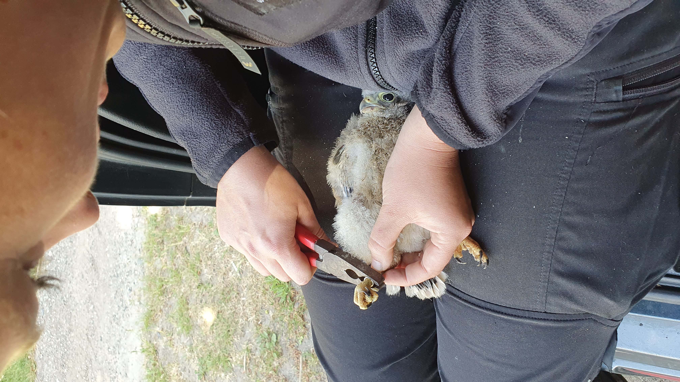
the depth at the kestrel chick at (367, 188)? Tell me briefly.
The kestrel chick at (367, 188) sits about 45.9 cm away.
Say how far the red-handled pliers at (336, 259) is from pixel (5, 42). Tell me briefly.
28.8 cm or so.
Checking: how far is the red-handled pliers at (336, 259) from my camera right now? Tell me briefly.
I'd estimate 41.9 cm.
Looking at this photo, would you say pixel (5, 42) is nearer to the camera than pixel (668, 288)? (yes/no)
Yes.
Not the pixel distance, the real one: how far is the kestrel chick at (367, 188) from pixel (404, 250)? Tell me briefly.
Around 7.7 cm.
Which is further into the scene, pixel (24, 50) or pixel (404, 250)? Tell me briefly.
Pixel (404, 250).
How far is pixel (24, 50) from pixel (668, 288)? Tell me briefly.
That's roughly 60.2 cm.
